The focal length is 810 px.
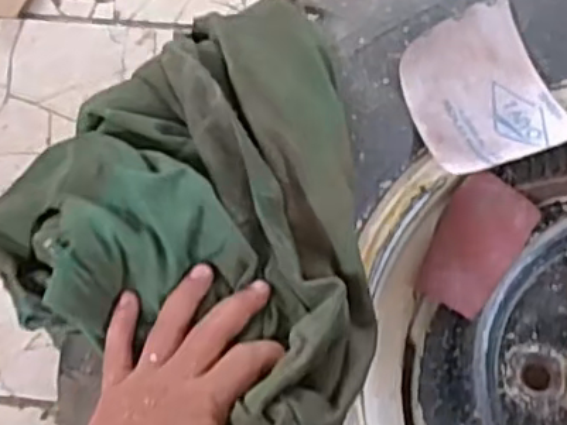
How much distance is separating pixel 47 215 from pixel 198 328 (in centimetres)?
13.4

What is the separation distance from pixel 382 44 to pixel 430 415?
0.260m

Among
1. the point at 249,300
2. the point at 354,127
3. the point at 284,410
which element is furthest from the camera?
the point at 354,127

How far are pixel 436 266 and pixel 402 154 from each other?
0.271ft

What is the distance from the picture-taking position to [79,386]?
51.2 cm

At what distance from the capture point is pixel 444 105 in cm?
58.0

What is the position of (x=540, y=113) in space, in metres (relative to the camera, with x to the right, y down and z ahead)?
(0.183, -0.070, 0.577)

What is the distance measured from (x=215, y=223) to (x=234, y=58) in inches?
5.44

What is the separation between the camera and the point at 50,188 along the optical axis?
21.19 inches

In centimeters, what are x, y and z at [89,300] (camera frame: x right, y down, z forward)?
(-11.6, 5.2, 48.8)

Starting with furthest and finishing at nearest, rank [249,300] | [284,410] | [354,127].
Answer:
[354,127] → [249,300] → [284,410]

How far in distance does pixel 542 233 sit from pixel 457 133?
92 mm

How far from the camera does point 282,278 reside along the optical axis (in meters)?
0.501

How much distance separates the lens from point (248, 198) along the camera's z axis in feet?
1.680

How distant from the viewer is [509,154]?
559mm

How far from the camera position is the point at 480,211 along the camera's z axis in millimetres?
570

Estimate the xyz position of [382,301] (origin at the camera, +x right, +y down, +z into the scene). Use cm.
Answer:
(7.0, 6.3, 57.7)

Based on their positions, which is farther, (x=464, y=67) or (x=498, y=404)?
(x=464, y=67)

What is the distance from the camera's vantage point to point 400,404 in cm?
56.0

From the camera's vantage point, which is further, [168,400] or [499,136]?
[499,136]

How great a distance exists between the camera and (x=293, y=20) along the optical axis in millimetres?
608

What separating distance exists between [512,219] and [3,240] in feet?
1.135

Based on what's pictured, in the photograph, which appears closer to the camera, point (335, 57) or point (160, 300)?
point (160, 300)
